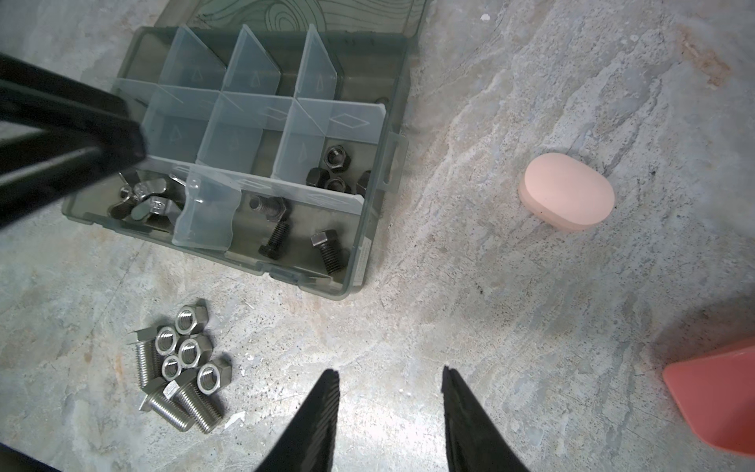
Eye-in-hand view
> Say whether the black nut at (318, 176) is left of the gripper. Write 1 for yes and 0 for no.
1
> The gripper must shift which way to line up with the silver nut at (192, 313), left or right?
Left
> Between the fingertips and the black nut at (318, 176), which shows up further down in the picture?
The fingertips
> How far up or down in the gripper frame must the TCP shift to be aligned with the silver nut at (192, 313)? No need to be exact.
Down by 3 inches
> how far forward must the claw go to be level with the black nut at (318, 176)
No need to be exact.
7 inches
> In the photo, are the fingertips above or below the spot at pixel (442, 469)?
Above
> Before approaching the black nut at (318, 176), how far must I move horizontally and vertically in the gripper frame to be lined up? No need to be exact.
Left by 2 inches, then up by 1 inch
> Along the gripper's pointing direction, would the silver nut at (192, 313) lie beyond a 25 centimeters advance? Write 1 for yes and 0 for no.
0
